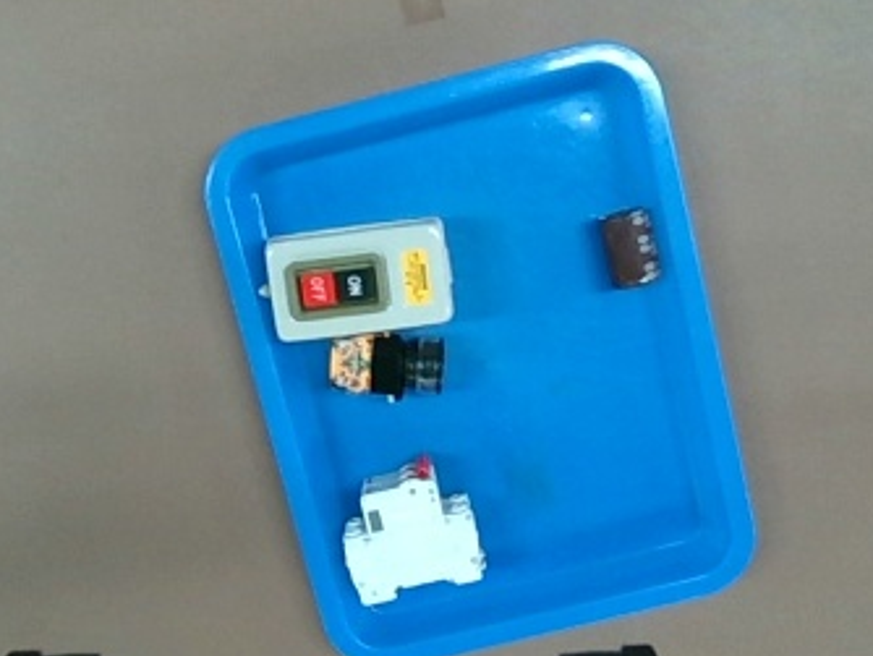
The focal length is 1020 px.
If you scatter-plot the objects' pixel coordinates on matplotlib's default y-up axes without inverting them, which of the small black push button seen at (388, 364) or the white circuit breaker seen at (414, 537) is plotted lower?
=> the small black push button
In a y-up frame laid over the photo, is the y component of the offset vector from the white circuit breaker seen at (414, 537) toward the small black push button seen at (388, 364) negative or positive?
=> positive
